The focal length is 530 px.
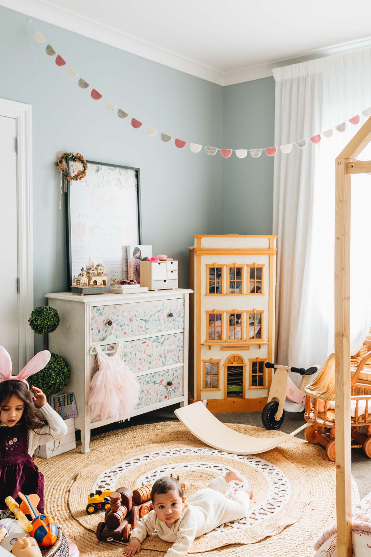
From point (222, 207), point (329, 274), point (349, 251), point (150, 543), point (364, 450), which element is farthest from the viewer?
point (222, 207)

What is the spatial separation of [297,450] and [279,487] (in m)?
0.53

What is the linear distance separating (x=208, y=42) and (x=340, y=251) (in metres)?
2.75

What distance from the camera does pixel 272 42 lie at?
12.7ft

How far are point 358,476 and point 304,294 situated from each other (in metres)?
1.52

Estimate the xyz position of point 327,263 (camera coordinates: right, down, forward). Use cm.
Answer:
(107, -12, 398)

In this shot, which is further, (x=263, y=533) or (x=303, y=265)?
(x=303, y=265)

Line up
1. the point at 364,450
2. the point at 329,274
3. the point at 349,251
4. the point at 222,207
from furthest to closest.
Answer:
the point at 222,207
the point at 329,274
the point at 364,450
the point at 349,251

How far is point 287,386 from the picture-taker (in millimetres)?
3894

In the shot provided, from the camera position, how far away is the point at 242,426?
12.0ft

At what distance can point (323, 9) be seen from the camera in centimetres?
322

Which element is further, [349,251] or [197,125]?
[197,125]

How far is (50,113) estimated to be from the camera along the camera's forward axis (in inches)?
134

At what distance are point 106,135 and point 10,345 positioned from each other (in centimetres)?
157

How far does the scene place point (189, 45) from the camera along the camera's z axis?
395cm

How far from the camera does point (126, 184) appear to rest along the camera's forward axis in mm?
3875

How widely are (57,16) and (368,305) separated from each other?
283cm

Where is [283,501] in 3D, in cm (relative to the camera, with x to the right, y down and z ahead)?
(47, 108, 258)

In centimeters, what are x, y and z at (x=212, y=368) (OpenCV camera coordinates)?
(21, 68, 402)

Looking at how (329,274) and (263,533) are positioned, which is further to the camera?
(329,274)

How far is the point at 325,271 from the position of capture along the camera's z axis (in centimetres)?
399

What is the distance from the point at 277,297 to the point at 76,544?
2.56 m

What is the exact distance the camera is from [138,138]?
3.99m
